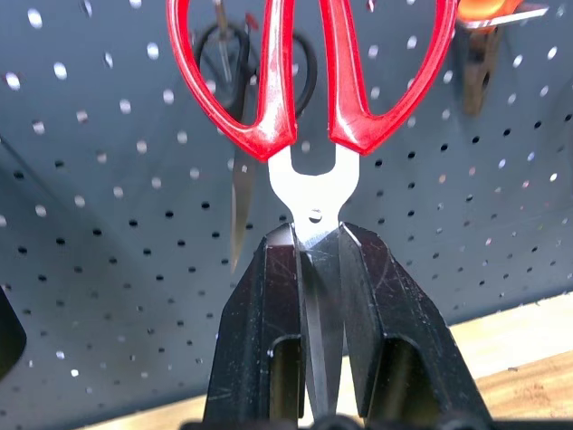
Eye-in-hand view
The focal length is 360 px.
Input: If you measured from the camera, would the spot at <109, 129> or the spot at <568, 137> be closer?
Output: the spot at <109, 129>
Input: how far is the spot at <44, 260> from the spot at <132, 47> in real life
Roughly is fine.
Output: around 16 centimetres
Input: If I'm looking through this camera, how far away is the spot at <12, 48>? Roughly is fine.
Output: around 19 centimetres
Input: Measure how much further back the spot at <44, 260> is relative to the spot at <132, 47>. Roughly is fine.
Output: around 5 centimetres
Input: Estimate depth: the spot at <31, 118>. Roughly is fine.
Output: around 20 centimetres
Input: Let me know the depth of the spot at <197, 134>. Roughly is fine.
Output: around 22 centimetres
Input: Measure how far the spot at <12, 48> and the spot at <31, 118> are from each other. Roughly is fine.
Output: around 4 centimetres
